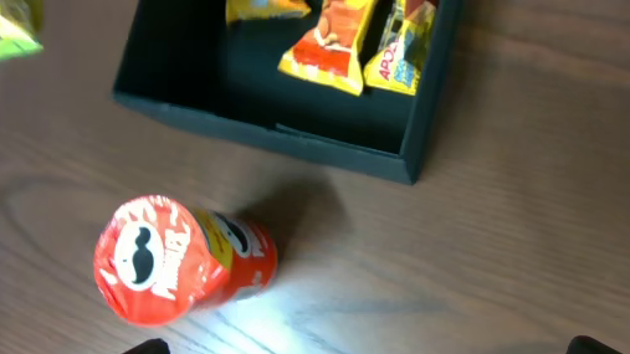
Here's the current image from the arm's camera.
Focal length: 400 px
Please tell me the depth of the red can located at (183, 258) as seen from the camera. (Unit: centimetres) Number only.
21.7
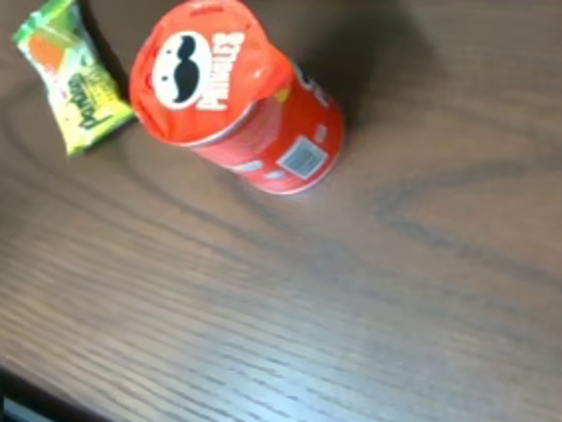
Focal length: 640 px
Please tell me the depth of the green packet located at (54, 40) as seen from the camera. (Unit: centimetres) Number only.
44.1
